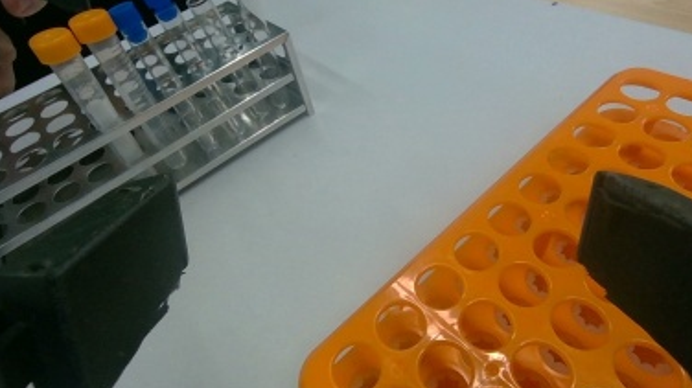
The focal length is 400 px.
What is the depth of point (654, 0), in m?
0.380
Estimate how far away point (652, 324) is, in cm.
7.2
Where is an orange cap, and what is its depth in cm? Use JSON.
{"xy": [54, 45], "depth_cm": 20.8}
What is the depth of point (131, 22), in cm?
23.4
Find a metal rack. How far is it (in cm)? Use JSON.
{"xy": [43, 166], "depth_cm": 23.0}
